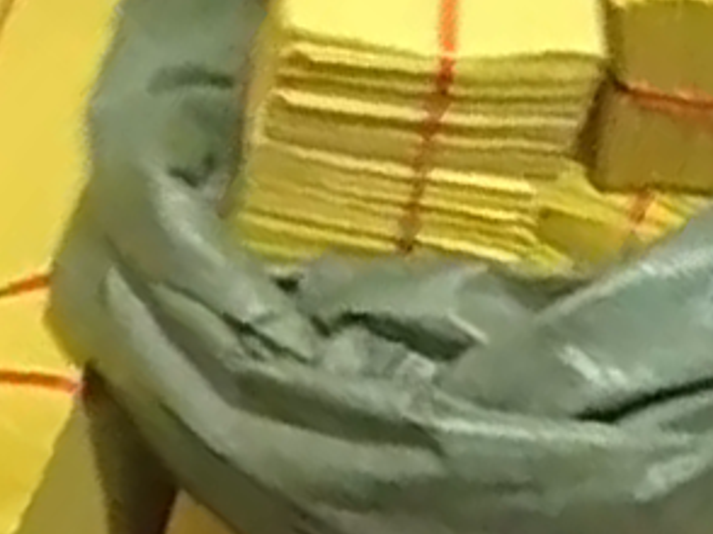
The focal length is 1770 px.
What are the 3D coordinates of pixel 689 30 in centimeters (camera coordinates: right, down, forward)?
(13.7, -9.7, 71.7)

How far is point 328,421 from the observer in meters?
0.691

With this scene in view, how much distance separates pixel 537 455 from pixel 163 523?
299mm

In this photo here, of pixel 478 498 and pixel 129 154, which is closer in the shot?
pixel 478 498

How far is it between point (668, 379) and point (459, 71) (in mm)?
147

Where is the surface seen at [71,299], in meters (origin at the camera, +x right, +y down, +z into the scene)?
(-0.126, 0.014, 0.810)

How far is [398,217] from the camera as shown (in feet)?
2.407

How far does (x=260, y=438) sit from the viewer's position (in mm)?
699

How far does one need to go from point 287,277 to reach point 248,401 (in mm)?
75

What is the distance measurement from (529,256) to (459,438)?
9.8cm

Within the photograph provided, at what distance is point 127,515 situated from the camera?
0.893m

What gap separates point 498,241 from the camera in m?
0.740

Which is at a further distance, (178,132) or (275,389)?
(178,132)

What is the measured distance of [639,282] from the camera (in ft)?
2.255

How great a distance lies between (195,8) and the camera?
32.60 inches

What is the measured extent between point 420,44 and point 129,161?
0.554ft

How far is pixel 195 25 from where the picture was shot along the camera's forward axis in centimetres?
82.9

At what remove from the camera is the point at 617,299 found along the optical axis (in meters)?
0.687

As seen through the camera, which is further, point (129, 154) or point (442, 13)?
point (129, 154)

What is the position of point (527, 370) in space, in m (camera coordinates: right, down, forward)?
(0.067, 0.040, 0.697)

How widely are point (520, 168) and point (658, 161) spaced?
0.340ft
